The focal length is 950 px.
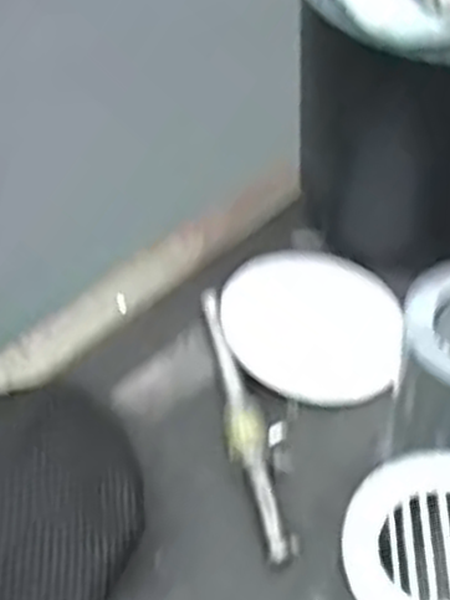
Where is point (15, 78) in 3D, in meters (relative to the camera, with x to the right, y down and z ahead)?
(-0.287, -0.302, 1.370)

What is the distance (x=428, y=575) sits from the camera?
37.0cm

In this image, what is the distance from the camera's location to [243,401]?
0.545m

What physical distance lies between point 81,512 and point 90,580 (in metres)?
0.035

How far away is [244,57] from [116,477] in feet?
3.660

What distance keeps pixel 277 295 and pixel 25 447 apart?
21.9 centimetres

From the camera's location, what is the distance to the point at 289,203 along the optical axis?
70.5 centimetres

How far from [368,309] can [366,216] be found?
0.062 meters

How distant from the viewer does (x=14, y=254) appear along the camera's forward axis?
1405 millimetres

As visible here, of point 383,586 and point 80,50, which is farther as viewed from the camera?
point 80,50

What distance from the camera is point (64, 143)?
4.664ft

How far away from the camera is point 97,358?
23.46 inches

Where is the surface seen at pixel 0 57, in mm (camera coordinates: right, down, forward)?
(-304, -326, 1358)

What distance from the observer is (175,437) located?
0.552 metres

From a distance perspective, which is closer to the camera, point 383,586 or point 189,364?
point 383,586

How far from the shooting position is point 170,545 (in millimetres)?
497

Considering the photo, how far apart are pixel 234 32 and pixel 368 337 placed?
3.170 ft

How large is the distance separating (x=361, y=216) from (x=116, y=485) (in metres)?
0.266

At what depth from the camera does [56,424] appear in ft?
1.586

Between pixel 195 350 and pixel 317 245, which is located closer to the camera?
pixel 195 350

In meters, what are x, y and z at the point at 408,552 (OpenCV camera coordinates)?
(0.075, 0.103, 0.376)

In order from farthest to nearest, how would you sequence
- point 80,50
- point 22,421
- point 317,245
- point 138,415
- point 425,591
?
point 80,50
point 317,245
point 138,415
point 22,421
point 425,591

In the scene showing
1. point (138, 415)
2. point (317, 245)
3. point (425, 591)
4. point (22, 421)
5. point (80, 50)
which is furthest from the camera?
point (80, 50)
